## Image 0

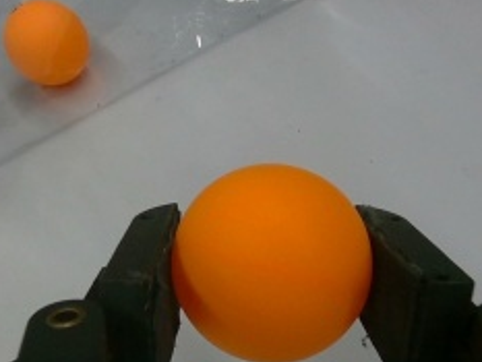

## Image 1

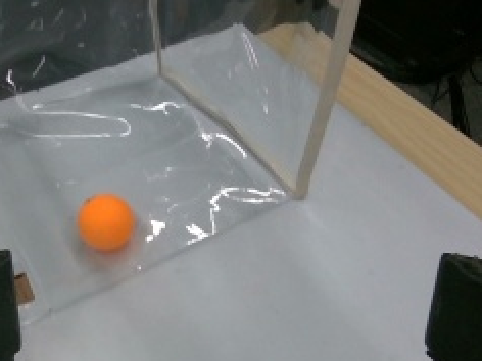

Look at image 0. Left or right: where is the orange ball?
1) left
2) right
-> 1
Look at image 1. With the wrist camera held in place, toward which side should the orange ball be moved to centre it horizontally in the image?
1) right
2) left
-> 1
